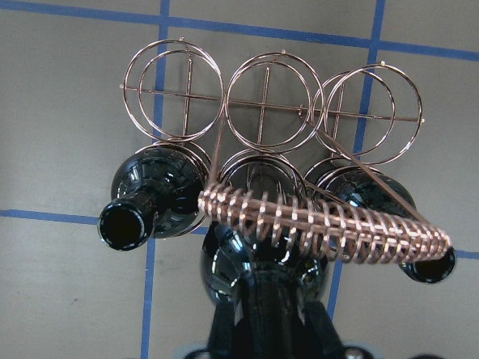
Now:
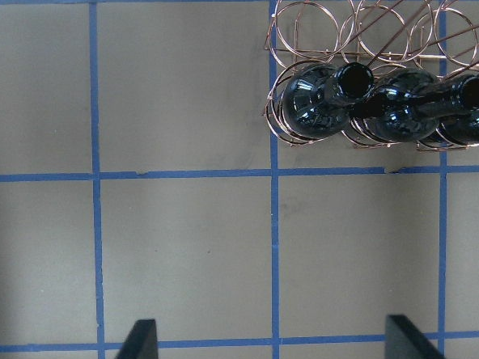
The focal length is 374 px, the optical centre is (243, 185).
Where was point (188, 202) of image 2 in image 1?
[53, 247]
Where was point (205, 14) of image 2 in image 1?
[81, 34]
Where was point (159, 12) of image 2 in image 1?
[25, 24]
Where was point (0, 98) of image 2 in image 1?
out of view
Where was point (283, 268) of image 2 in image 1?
[155, 324]
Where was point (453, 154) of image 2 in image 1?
hidden
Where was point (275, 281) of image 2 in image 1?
[145, 336]
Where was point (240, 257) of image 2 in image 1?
[109, 309]
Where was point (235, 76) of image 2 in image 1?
[114, 113]
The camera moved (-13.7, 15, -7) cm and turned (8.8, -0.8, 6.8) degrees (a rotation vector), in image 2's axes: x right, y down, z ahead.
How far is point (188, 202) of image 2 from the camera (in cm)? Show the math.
Same point in image 1: (53, 247)
Lens distortion: small
Corrected for the turn = (53, 247) rotated by (-8.8, 0.8, -6.8) degrees = (64, 330)
Shift in y = 330 - 202 = 128 px
Pixels from centre = 330 - 185 = 145 px
Depth = (focal length * move down - pixels from centre * move ahead) / shift = (374 * 15 - 145 * (-7)) / 128 = (5610 - (-1015)) / 128 = 6625 / 128 = 51.8 cm
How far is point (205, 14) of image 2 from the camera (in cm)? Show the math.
Same point in image 1: (81, 34)
Lens distortion: small
Corrected for the turn = (81, 34) rotated by (-8.8, 0.8, -6.8) degrees = (82, 116)
Shift in x = 82 - 205 = -123 px
Pixels from centre = 82 - 243 = -161 px
Depth = (focal length * move right - pixels from centre * move ahead) / shift = (374 * (-13.7) - (-161) * (-7)) / (-123) = (-5123.8 - 1127) / (-123) = -6250.8 / (-123) = 50.8 cm
